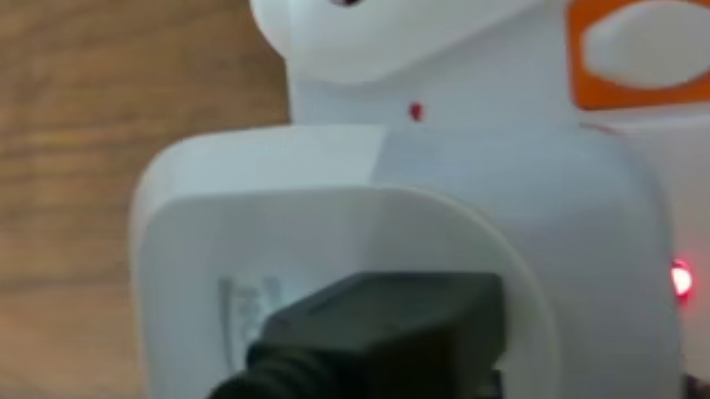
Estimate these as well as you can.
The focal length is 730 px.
So how far away from us is the point at (x=201, y=231) in this picture?
~87 mm
So how far away from us is the point at (x=418, y=39) in this picture?
~106 mm
So how far away from us is the point at (x=370, y=267) in this picture?
~80 mm
So how far away from us is the point at (x=539, y=224) in this picture?
~77 mm
So how far away from us is the point at (x=23, y=258) in this picture?
~176 mm
So how far away from us is the point at (x=681, y=55) in this picture?
~100 mm
Tell me how far into the scene the point at (x=233, y=366) sits, measured from the camera.
~88 mm
Could you work out the distance between the point at (x=233, y=366) and the point at (x=681, y=55)?
~69 mm
